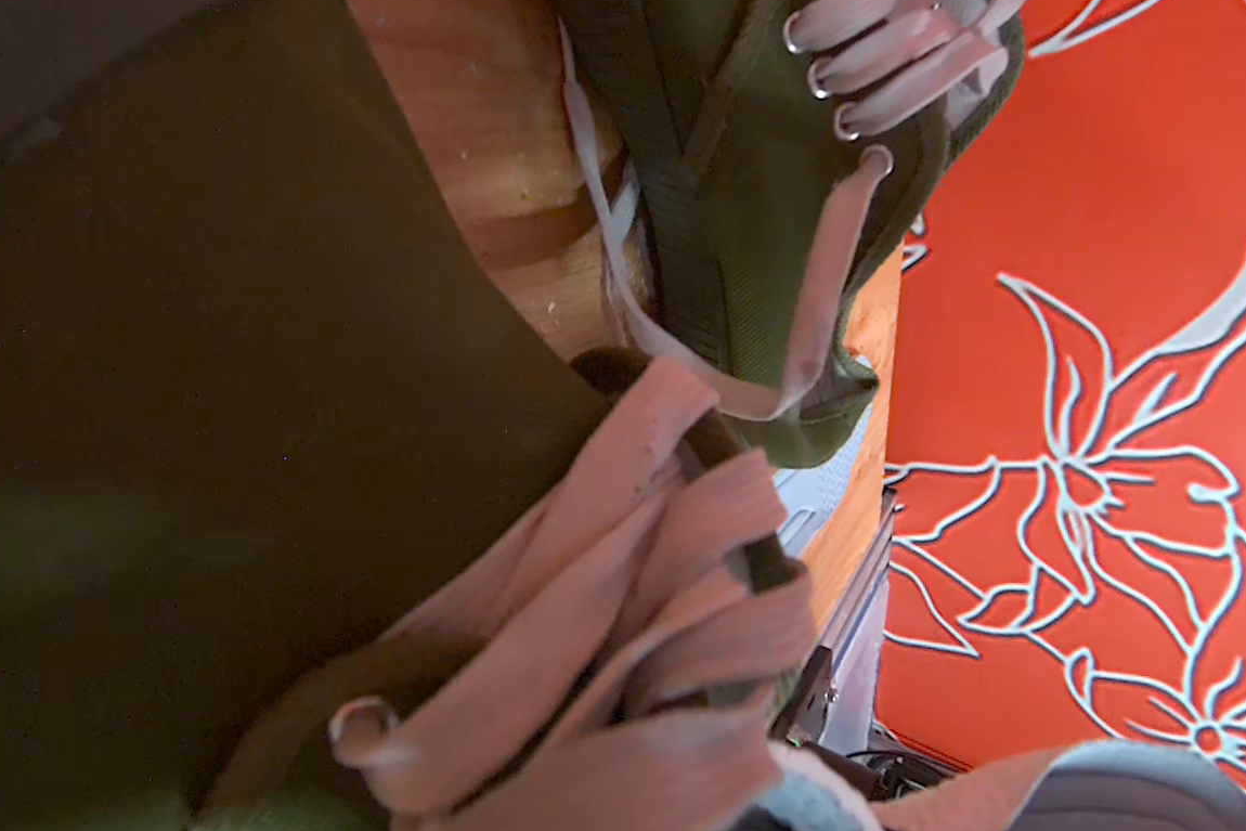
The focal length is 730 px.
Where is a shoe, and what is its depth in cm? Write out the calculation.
Position in the image: (799, 73)
Opposite edges: (607, 109), (1017, 13)
Apparent span = √((1017 − 607)² + (109 − 13)²) = 421 px
Real span ≈ 10.8 cm
Distance = focal length × real span ÷ apparent span = 730 × 10.8 ÷ 421 = 18.7 cm
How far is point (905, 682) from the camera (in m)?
0.775
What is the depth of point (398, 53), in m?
0.150
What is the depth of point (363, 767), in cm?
8.5
